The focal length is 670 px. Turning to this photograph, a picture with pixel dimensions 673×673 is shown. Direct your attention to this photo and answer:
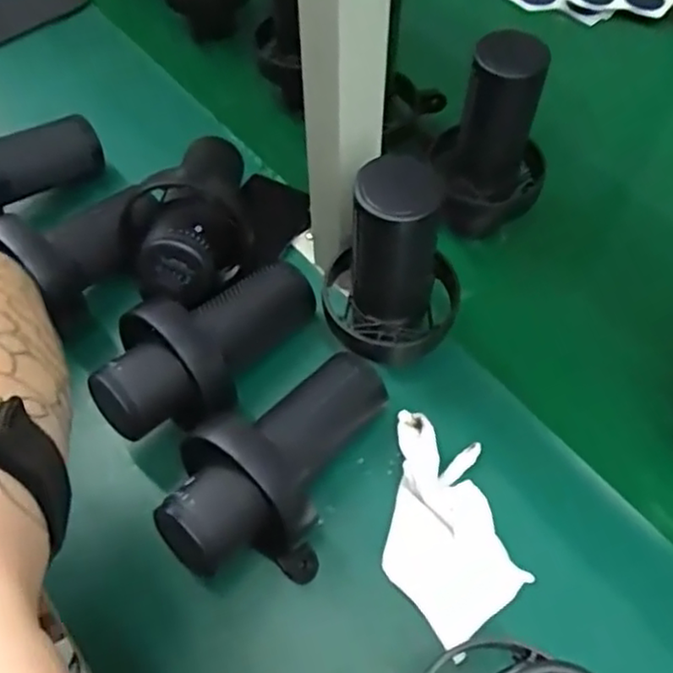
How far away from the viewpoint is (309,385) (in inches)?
18.29

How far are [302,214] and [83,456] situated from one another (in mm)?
274

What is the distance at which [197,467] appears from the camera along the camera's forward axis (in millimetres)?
417

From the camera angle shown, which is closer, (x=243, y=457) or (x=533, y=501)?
(x=243, y=457)

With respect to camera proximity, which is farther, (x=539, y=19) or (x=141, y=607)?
(x=539, y=19)

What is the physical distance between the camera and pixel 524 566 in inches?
17.62

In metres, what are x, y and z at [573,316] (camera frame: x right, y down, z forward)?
(0.308, -0.026, 0.872)

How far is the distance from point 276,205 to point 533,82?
246mm

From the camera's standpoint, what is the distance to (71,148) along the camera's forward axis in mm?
586

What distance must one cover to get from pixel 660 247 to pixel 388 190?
0.563m

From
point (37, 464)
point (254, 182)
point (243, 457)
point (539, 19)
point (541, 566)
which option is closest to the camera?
point (37, 464)

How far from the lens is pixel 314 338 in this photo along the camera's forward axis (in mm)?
551

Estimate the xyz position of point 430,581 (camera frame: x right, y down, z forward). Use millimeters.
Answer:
(61, 159, 436)

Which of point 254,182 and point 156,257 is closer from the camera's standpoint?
point 156,257

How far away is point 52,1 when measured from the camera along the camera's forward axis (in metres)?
0.764

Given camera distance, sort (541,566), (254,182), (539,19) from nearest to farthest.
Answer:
1. (541,566)
2. (254,182)
3. (539,19)

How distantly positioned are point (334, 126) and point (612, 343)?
55.9cm

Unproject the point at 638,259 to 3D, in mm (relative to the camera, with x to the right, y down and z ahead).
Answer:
(376, -95, 835)

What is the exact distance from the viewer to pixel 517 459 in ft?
1.565

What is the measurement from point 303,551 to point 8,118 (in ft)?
1.851

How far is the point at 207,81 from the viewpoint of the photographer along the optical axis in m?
0.842

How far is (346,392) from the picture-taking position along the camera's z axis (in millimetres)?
466

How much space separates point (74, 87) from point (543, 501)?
2.085 ft
